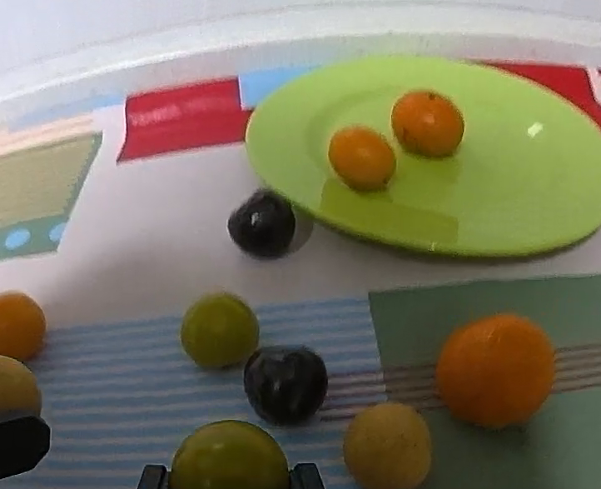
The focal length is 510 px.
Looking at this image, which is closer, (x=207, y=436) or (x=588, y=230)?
(x=207, y=436)

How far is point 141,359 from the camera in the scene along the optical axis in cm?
19.5

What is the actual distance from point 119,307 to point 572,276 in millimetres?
208

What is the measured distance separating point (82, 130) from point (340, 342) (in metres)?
0.27

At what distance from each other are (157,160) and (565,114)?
0.27 m

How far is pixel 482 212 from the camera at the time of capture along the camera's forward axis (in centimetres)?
23.9

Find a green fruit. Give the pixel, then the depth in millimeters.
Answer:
[230,473], 94 millimeters

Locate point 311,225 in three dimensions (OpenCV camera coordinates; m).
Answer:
(0.006, -0.009, 0.251)

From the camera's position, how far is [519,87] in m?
0.33

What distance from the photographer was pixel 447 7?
356 millimetres

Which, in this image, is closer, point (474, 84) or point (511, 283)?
point (511, 283)

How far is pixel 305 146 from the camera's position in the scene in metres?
0.29

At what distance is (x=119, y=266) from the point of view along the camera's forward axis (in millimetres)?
240

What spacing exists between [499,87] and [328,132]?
13.3 centimetres

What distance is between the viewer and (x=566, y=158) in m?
0.27

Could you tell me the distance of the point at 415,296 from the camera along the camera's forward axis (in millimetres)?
211

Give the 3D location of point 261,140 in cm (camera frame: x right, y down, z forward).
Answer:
(-2.1, -5.9, 28.5)

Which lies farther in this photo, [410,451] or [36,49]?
[36,49]
